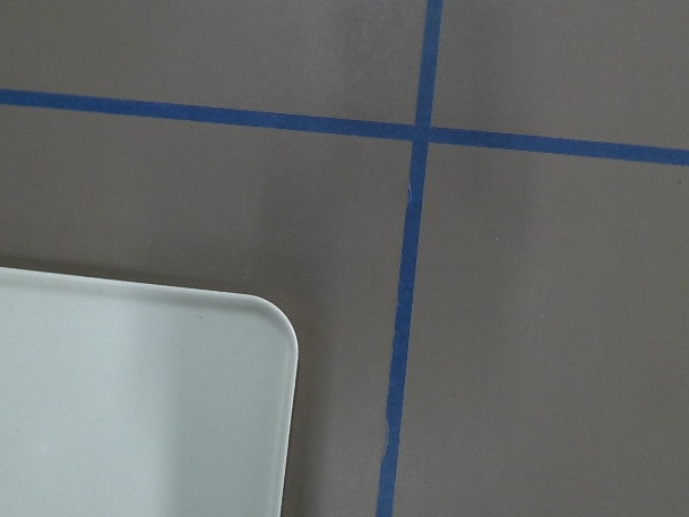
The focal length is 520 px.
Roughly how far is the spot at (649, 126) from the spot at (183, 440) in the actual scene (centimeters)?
Around 35.5 cm.

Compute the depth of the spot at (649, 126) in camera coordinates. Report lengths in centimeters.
Around 32.8 cm.

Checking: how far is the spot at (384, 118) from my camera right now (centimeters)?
Around 33.4 cm.

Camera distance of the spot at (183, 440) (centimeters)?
Around 32.8 cm.

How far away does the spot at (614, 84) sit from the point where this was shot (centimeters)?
Around 33.0 cm.

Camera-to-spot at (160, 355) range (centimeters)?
Around 33.0 cm.

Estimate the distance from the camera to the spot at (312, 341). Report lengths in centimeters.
Around 33.0 cm.

